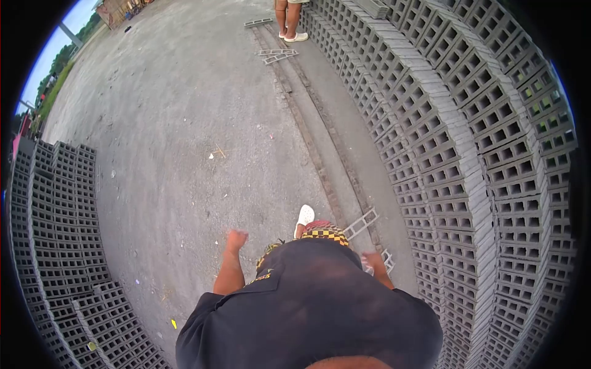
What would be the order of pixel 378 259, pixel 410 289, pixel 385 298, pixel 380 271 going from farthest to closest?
pixel 410 289 → pixel 378 259 → pixel 380 271 → pixel 385 298

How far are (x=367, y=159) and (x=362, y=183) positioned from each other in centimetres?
22.4

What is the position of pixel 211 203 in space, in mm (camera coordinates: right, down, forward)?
(-660, 68, 1410)

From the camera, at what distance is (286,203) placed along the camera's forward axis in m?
1.401

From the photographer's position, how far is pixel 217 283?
434 mm

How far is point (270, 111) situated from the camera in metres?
1.486

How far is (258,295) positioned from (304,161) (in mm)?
1283

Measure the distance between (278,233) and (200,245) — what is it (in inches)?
25.99

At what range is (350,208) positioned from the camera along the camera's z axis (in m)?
1.383

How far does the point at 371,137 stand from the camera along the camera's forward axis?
1451 millimetres

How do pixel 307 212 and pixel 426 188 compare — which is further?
pixel 307 212

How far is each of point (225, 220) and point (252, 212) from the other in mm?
233

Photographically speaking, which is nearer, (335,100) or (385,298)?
(385,298)

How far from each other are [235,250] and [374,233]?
44.27 inches

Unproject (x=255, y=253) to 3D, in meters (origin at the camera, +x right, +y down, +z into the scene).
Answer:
(-0.294, 0.438, 1.367)

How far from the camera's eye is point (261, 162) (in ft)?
4.691

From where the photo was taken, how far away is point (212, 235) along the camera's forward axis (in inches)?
54.35

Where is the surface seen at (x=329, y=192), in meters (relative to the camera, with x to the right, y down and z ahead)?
(0.258, -0.019, 1.377)

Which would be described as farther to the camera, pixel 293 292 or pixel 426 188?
pixel 426 188

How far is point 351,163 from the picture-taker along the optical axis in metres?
1.421

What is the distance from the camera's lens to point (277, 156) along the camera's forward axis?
1.454m

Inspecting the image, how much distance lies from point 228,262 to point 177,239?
1185 mm

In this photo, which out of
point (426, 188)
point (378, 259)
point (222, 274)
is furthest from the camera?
point (426, 188)
